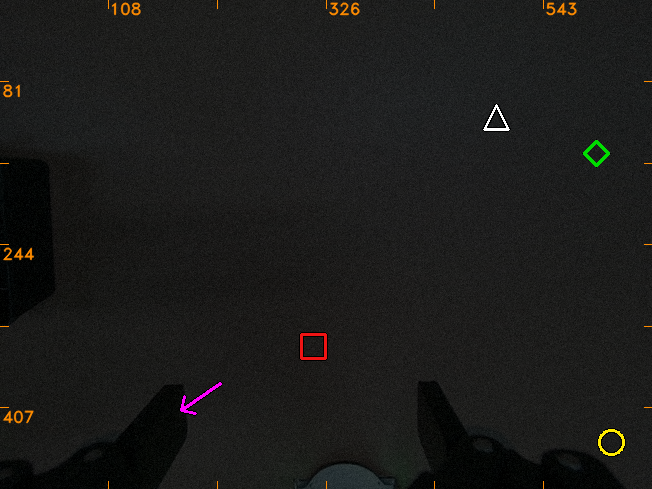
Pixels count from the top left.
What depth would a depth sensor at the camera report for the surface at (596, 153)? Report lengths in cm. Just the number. 58.3
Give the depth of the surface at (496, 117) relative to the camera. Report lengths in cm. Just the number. 57.6
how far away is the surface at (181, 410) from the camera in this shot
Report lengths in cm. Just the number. 14.5
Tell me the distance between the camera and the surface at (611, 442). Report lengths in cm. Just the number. 70.0
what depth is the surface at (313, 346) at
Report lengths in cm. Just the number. 67.4
